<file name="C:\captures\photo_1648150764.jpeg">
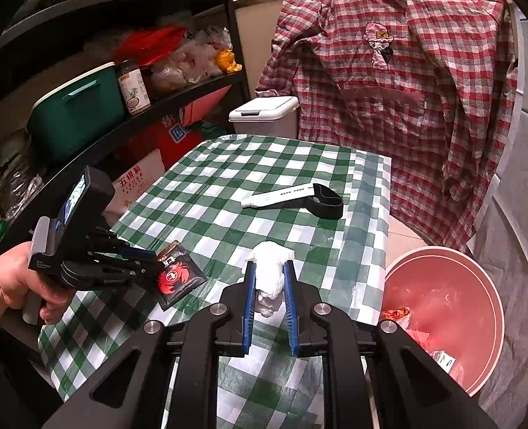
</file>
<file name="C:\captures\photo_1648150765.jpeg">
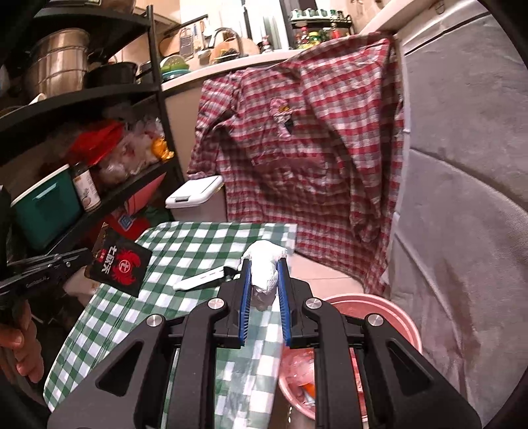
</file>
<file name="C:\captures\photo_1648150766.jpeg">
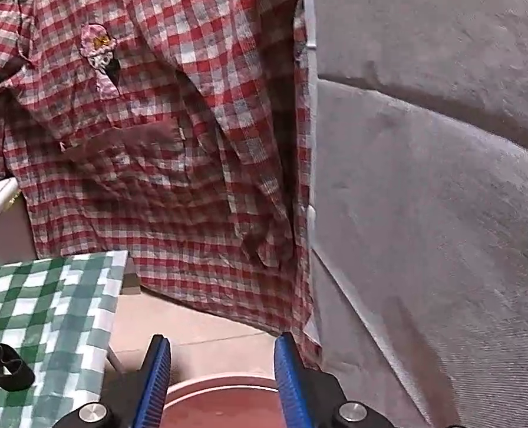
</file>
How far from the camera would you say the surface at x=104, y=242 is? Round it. The depth is 80 centimetres.
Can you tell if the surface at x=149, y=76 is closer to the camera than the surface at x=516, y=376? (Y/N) N.
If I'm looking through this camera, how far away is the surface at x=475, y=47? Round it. The depth is 13 centimetres.
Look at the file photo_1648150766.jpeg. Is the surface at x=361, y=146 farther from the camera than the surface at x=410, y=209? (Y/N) Y.
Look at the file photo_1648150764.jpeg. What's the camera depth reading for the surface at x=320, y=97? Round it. I'd say 70 centimetres.
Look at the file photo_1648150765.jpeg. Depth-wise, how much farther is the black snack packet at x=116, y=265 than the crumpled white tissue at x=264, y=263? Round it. It's 8 centimetres farther away.
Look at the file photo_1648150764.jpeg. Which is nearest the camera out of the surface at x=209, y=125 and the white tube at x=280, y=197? The white tube at x=280, y=197 sits closer.
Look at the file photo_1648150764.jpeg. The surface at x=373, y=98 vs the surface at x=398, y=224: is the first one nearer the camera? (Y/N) Y.
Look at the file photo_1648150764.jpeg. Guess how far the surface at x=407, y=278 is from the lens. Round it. Somewhere near 30 centimetres.
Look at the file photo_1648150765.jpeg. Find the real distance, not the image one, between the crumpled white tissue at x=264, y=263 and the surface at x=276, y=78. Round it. Looks like 66 centimetres.
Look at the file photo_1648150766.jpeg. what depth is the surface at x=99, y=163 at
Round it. It's roughly 68 centimetres from the lens.
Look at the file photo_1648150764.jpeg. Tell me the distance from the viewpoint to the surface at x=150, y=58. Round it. About 43 centimetres from the camera.
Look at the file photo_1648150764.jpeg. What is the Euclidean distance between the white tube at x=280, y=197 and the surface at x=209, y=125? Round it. About 63 centimetres, straight-line.
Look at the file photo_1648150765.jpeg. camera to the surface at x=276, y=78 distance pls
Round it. Around 56 centimetres.
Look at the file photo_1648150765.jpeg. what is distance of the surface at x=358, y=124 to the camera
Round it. 40 centimetres or so.
